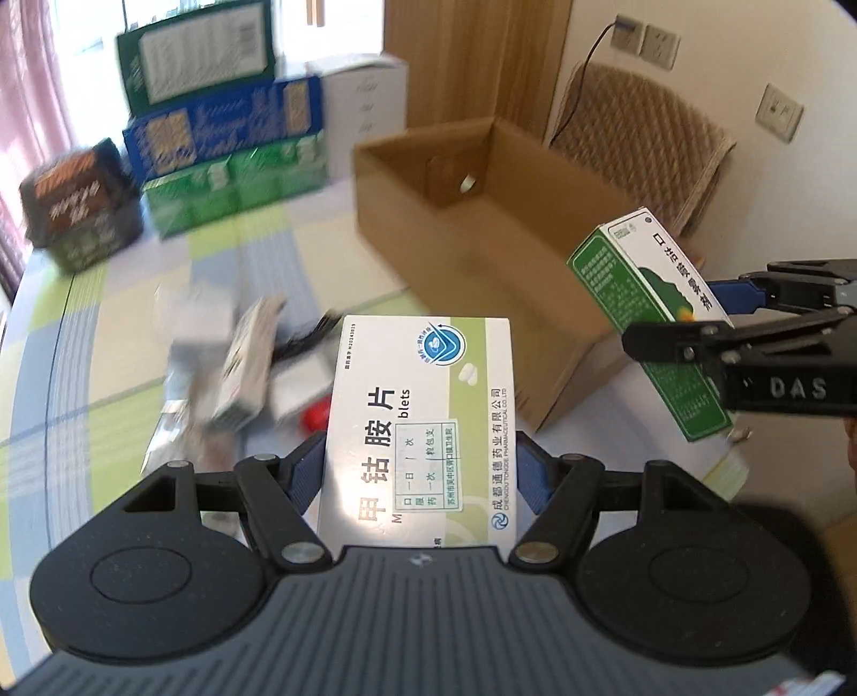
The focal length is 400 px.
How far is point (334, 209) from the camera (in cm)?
53.2
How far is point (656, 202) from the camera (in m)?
0.684
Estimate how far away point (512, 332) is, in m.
0.306
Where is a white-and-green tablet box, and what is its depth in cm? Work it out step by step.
Location: (423, 423)
Edges: (326, 435), (514, 437)
Apparent size = √((514 − 326)² + (437 − 435)²) = 188 px
Real size ≈ 6.8 cm
Depth = focal length × real size ÷ apparent size = 400 × 6.8 ÷ 188 = 14.5 cm
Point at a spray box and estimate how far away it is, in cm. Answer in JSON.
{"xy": [626, 284], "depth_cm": 18.2}
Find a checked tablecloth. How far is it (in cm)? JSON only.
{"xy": [134, 300], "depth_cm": 41.0}
